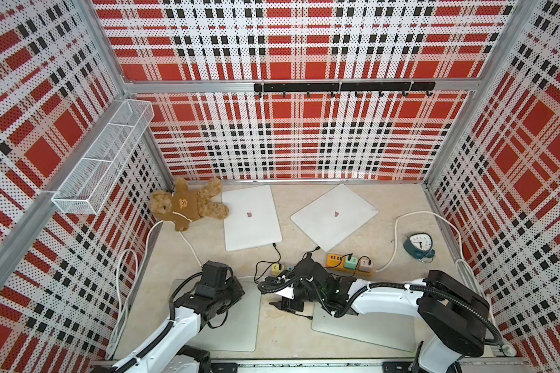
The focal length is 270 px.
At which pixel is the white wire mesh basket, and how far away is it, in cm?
(85, 190), 69.5 cm
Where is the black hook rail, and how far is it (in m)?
(308, 88), 0.897 m
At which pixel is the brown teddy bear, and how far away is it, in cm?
(182, 205), 104.7 cm
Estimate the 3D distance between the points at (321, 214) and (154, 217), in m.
0.696
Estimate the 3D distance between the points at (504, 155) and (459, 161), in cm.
21.3
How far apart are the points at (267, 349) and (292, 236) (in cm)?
40.3
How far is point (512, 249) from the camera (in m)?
0.821
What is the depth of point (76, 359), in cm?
72.1
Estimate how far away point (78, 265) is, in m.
0.731
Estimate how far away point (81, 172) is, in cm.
70.0
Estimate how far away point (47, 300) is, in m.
0.641
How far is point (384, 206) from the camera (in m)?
1.167
